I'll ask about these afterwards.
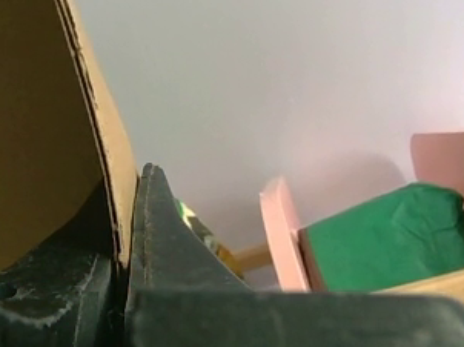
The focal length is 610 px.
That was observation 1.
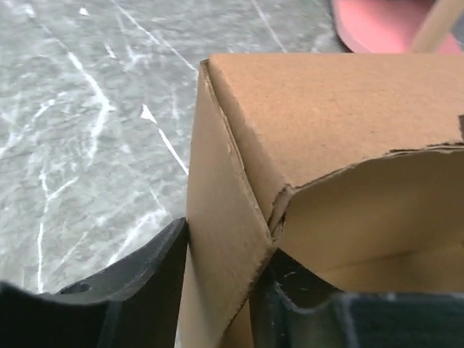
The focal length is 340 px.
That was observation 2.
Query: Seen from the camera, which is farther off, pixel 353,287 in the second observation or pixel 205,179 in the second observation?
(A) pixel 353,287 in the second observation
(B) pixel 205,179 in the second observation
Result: (A) pixel 353,287 in the second observation
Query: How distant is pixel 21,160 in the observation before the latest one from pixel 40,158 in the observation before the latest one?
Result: 0.5 cm
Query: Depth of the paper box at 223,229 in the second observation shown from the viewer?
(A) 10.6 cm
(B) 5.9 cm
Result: (A) 10.6 cm
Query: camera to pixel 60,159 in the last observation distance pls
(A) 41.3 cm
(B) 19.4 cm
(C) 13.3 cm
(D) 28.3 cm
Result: (D) 28.3 cm
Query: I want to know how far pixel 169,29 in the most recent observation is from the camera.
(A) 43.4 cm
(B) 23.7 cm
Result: (A) 43.4 cm
